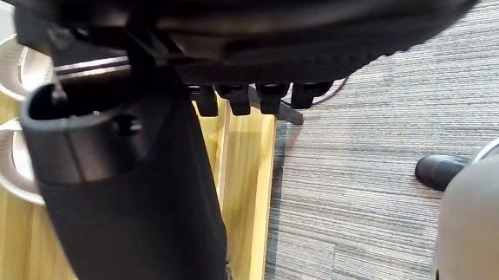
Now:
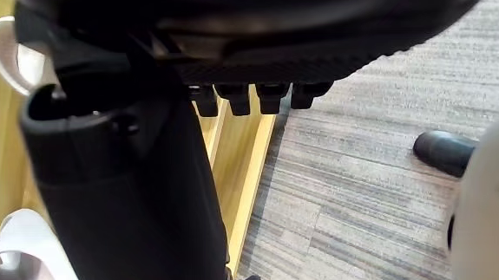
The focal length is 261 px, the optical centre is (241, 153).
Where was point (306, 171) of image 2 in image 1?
[313, 209]
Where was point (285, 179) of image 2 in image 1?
[293, 220]
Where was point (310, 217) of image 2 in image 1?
[326, 257]
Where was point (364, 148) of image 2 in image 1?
[366, 180]
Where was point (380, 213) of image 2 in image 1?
[397, 245]
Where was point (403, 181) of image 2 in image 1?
[413, 208]
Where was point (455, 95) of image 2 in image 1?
[443, 118]
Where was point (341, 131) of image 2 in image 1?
[340, 165]
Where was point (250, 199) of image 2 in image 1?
[261, 249]
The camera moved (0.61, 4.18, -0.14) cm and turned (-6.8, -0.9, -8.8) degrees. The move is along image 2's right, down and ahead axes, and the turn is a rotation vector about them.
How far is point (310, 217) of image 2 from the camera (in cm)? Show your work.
Match in image 1: (326, 257)
Lens distortion: small
Corrected for the turn = (326, 257) rotated by (6.8, 0.9, 8.8) degrees = (313, 235)
Shift in y = 235 - 217 = 18 px
Pixels from centre = 235 - 153 = 82 px
Depth = (focal length * move down - pixels from centre * move ahead) / shift = (261 * 4.18 - 82 * (-0.14)) / 18 = (1090.98 - (-11.48)) / 18 = 1102.46 / 18 = 61.2 cm
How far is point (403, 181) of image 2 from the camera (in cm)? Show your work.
Match in image 1: (413, 208)
Lens distortion: small
Corrected for the turn = (413, 208) rotated by (6.8, 0.9, 8.8) degrees = (407, 202)
Shift in y = 202 - 181 = 21 px
Pixels from centre = 202 - 153 = 49 px
Depth = (focal length * move down - pixels from centre * move ahead) / shift = (261 * 4.18 - 49 * (-0.14)) / 21 = (1090.98 - (-6.86)) / 21 = 1097.84 / 21 = 52.3 cm
